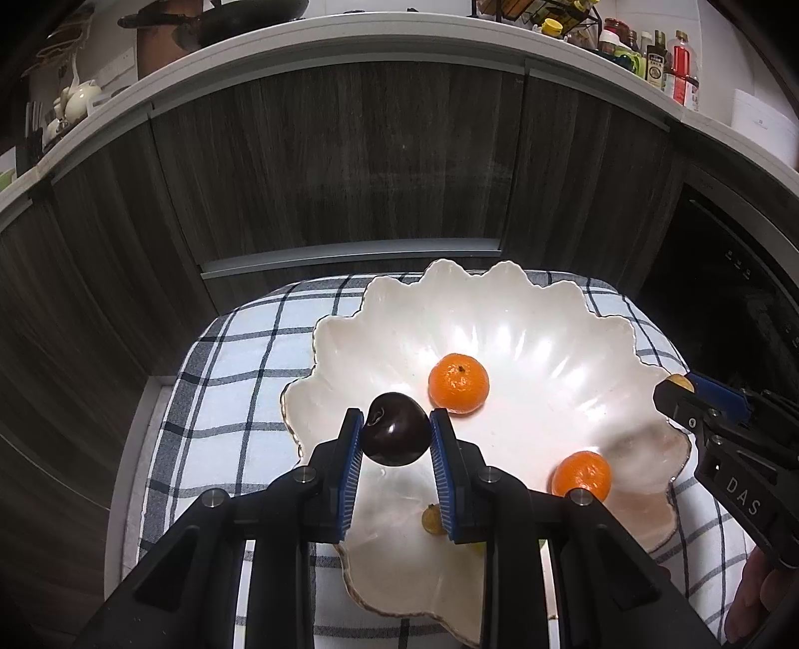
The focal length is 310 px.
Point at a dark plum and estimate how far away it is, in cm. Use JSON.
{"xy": [398, 433], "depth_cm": 10.8}
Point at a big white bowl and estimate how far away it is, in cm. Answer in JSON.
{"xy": [573, 386], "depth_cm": 24.1}
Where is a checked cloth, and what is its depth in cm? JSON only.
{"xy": [223, 433], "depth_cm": 22.1}
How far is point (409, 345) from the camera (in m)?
0.261
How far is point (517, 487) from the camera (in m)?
0.067
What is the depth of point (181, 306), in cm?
56.1
